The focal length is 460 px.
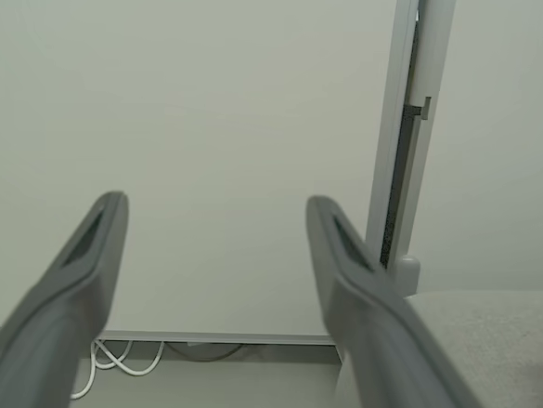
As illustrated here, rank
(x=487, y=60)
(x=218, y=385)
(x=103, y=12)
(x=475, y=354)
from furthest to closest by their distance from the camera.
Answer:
(x=218, y=385), (x=487, y=60), (x=103, y=12), (x=475, y=354)

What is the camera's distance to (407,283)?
78.8cm

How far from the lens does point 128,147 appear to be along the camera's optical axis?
0.663 m

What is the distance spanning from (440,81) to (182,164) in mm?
392

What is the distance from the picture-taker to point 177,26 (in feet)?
1.977

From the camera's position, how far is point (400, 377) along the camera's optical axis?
68mm

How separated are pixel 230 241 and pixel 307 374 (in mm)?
302

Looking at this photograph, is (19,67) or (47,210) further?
(47,210)

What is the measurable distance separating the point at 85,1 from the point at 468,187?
24.55 inches

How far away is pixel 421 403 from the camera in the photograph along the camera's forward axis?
0.209ft

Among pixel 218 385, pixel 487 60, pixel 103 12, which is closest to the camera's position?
pixel 103 12

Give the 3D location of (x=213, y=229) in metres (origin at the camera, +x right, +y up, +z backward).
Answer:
(-0.093, -0.040, -0.727)

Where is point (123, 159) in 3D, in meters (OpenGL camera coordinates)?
(-0.224, 0.068, -0.670)

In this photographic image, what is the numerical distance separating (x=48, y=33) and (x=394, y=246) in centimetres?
61.9

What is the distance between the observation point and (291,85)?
648 millimetres

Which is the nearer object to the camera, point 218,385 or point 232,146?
point 232,146

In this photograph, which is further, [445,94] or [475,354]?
[445,94]

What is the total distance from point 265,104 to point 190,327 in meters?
0.411

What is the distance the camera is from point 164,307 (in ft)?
2.552

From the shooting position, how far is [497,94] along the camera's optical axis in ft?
2.215

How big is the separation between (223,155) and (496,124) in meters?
0.403

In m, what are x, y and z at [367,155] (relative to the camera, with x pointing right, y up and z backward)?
(0.142, 0.074, -0.700)

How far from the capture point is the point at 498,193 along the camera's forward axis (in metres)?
0.739
